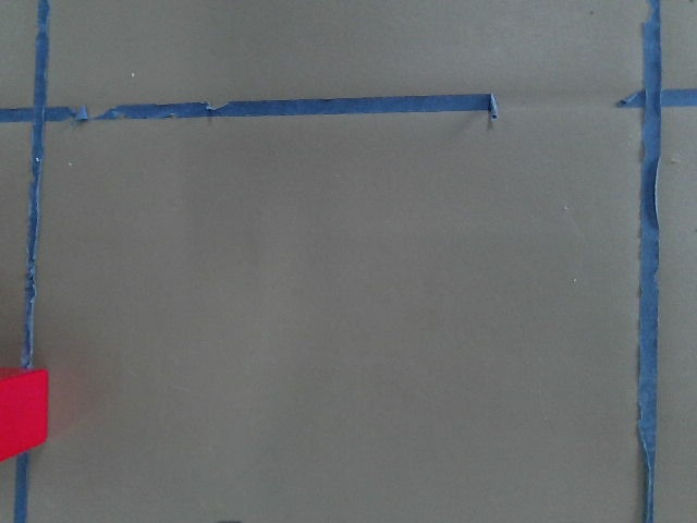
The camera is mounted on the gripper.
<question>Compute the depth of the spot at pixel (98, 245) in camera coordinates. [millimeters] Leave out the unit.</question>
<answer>341</answer>
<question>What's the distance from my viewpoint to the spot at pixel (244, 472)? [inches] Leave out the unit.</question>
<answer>12.6</answer>
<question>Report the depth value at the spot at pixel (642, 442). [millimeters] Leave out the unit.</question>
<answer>286</answer>
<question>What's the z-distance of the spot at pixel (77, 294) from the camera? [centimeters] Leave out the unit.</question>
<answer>34.2</answer>
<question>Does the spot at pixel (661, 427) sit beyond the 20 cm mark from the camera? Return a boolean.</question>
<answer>true</answer>
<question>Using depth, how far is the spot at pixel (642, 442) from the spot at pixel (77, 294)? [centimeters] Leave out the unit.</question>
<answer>36.5</answer>
